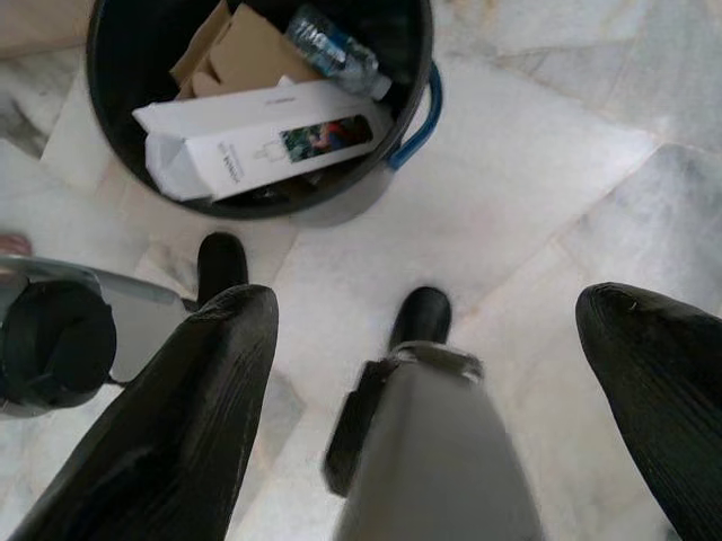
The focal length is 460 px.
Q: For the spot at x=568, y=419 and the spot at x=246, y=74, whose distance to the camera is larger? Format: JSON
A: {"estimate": "spot at x=568, y=419"}
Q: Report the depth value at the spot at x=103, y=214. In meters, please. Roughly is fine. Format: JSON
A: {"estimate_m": 0.67}
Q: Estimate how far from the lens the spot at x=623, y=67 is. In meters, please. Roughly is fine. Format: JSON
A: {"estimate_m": 0.58}
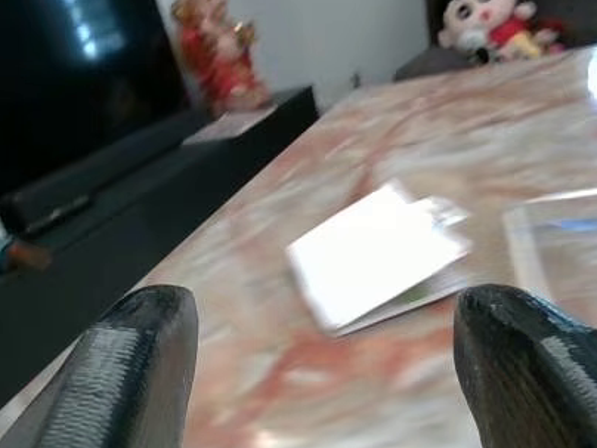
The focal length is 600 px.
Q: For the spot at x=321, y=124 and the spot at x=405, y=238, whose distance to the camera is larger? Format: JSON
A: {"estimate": "spot at x=321, y=124"}
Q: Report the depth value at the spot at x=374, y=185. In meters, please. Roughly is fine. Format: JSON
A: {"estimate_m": 0.55}
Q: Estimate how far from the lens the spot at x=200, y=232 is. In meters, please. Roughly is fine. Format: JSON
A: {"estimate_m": 0.56}
